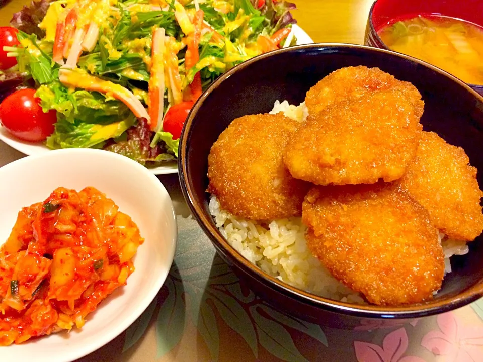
**What's the depth of the breaded cutlet piece @ (375, 242) in this frame (cm)? Don't use digits.**
Nineteen centimetres.

**The breaded cutlet piece @ (375, 242) — real length (cm)? Don't use digits.**
Six centimetres.

**how far is it the breaded cutlet piece @ (375, 242) to the halved cherry tomato @ (176, 118)
(Unit: cm) Don't use digits.**
Sixteen centimetres.

**Please report the distance between the lens and the shredded crab stick @ (156, 80). (Unit: cm) Don't use digits.**
Thirty-two centimetres.

